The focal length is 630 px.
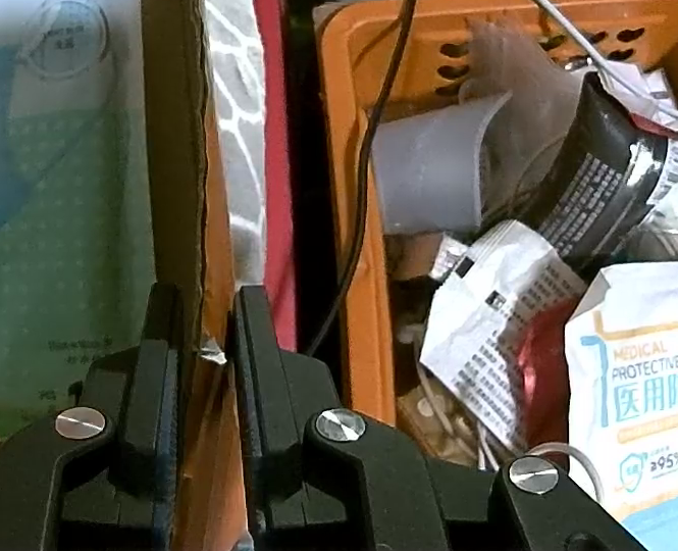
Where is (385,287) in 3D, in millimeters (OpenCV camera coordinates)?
(20, 5, 271)

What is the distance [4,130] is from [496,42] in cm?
22.4

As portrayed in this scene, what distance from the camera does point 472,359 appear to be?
25.9 cm

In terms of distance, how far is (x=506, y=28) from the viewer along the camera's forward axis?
27.9 centimetres

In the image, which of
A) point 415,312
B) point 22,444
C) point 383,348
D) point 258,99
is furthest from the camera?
point 415,312

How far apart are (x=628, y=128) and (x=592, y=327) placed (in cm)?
8.0

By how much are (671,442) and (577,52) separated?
19.0 centimetres

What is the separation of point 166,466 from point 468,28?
0.268 meters

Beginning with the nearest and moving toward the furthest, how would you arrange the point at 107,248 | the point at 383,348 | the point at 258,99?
the point at 107,248, the point at 258,99, the point at 383,348

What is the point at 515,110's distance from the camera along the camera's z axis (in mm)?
283

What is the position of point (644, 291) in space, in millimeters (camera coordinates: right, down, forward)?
(133, 13, 250)

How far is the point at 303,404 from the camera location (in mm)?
94

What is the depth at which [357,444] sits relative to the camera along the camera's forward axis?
0.269 ft

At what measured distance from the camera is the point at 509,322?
10.31 inches

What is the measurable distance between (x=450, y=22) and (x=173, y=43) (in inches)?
5.91

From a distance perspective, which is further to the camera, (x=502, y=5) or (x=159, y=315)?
(x=502, y=5)

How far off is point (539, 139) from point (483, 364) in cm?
10.2

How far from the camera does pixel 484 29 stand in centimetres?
28.3

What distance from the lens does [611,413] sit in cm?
23.2

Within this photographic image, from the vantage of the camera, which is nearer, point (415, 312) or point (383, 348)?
point (383, 348)

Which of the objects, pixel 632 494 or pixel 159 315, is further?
pixel 632 494

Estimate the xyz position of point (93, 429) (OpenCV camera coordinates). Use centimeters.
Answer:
(-3.1, 2.1, 7.7)

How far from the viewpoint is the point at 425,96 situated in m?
0.331
